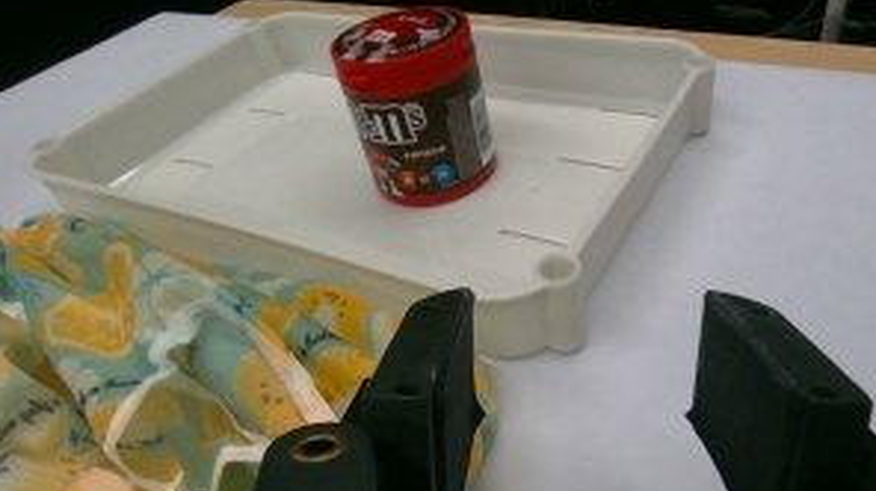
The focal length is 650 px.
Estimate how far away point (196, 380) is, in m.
0.184
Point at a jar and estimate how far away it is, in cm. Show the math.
Position in the image: (412, 105)
Edge pixels: (393, 10), (441, 202)
Size in the image = √((441 - 393)² + (202 - 10)²) = 198 px
Physical size ≈ 9.0 cm
Distance from the camera = focal length × physical size / size in the image = 650 × 9.0 / 198 = 29.5 cm
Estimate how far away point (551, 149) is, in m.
0.342
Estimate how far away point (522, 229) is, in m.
0.296
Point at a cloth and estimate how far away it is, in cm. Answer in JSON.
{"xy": [96, 377], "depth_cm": 18.5}
